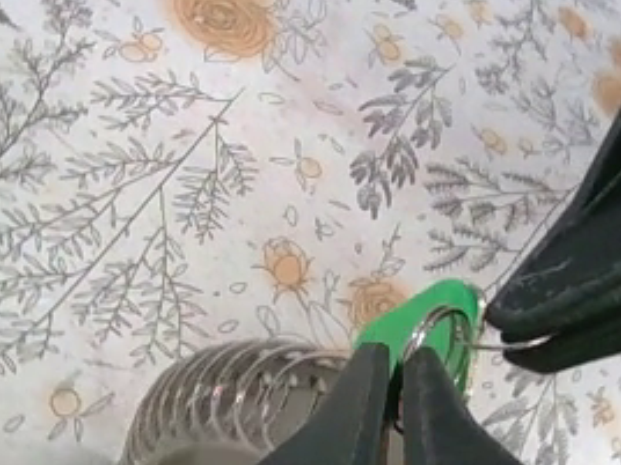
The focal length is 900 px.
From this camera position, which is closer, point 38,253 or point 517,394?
point 38,253

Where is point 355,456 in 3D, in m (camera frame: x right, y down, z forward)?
(0.005, 0.024, 0.096)

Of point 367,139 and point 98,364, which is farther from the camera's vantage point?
point 367,139

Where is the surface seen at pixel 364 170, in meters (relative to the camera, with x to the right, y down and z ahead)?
(0.022, -0.024, 0.354)

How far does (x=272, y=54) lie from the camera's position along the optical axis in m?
0.368

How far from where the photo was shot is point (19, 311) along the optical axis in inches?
10.50

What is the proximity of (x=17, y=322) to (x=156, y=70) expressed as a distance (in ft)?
0.380

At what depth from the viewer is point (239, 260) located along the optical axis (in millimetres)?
307

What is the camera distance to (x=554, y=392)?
33.1 cm

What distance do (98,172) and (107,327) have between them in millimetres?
56

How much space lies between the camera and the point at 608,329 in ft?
0.470

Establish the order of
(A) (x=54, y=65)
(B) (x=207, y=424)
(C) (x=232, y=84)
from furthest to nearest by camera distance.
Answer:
(C) (x=232, y=84) > (A) (x=54, y=65) > (B) (x=207, y=424)

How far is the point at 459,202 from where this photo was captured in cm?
36.6

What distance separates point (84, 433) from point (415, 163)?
176 mm

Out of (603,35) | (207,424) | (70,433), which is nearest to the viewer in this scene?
(207,424)

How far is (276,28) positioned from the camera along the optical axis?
14.88 inches

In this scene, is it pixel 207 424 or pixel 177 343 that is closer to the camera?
pixel 207 424

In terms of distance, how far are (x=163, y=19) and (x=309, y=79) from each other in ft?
0.199

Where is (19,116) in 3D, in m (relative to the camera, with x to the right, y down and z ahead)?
(-0.093, -0.037, 0.303)

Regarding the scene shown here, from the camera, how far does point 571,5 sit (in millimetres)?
491

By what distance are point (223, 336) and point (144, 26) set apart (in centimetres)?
13.0

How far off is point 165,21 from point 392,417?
26.3 cm

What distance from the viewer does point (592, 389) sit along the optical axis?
33.9 cm
